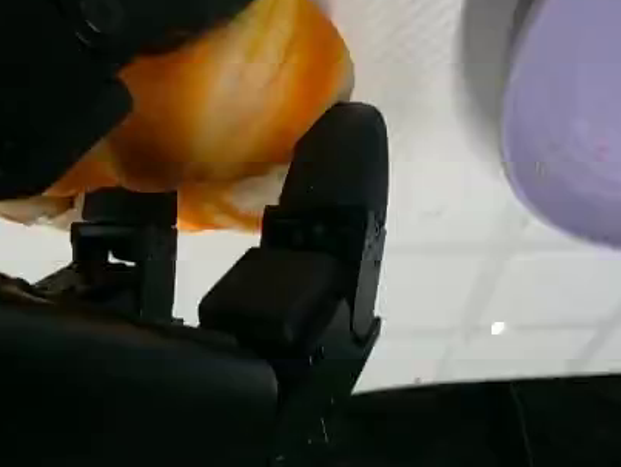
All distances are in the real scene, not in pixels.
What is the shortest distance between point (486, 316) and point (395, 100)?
178 millimetres

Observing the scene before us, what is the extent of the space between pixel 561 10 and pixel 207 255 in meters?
0.173

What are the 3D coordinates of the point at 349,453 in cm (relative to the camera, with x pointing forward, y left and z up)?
(66.7, -4.2, -24.1)

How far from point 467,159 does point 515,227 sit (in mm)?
56

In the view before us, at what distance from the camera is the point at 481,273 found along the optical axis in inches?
11.75

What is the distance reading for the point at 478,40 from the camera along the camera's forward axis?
0.182m

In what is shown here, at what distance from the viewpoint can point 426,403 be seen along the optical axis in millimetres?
694

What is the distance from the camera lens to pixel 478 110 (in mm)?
207

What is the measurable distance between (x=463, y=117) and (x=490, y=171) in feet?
0.116

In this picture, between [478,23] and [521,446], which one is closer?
[478,23]

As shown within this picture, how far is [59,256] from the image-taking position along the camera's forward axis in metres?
0.268

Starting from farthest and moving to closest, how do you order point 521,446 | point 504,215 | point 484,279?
1. point 521,446
2. point 484,279
3. point 504,215

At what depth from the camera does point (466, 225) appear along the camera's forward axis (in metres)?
0.264

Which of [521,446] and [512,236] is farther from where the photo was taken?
[521,446]

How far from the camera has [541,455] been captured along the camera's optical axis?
673 millimetres

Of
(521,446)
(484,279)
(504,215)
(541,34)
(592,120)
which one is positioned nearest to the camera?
(541,34)

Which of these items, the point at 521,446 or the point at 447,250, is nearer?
the point at 447,250

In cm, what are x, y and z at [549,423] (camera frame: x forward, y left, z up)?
(68.9, -26.7, -21.3)

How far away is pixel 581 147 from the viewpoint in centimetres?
21.2

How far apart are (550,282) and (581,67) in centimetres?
15.1

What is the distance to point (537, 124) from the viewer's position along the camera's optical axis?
19.4cm

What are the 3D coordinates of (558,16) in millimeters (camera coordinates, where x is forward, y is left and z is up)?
(169, -69, 61)

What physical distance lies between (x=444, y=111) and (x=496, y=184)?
0.166 ft
